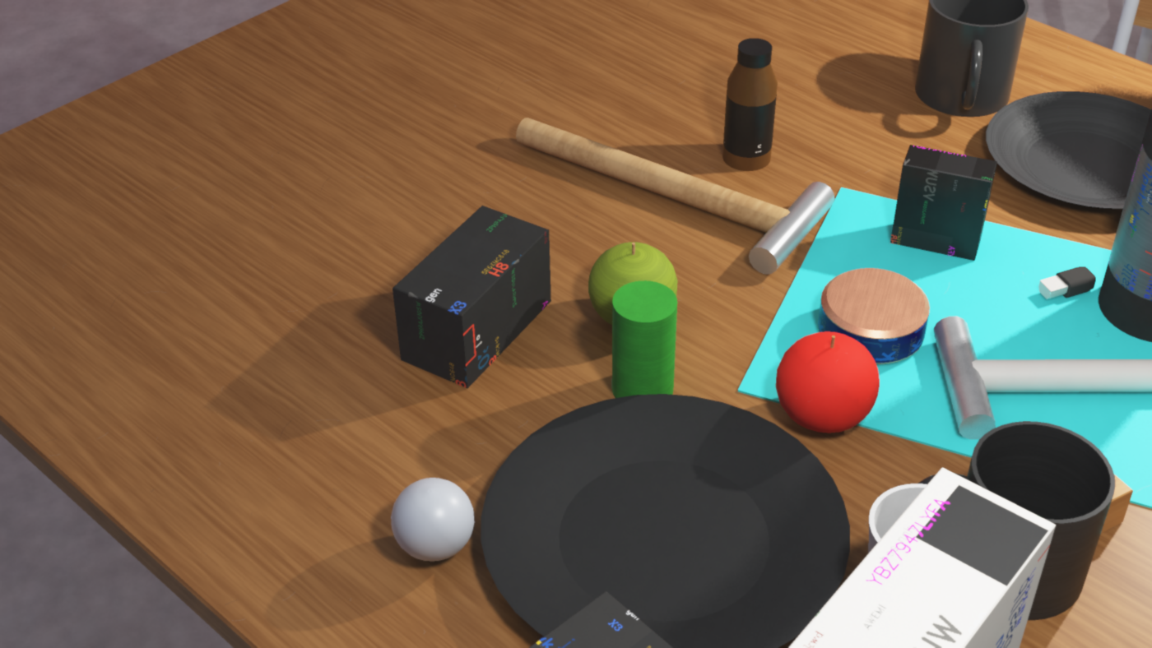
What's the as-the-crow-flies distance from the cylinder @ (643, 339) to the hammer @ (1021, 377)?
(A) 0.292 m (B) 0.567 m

A

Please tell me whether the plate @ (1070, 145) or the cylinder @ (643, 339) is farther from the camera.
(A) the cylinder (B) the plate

B

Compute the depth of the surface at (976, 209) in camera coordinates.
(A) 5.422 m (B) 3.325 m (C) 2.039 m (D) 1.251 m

D

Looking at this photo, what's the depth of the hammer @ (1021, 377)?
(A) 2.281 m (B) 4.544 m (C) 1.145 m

C

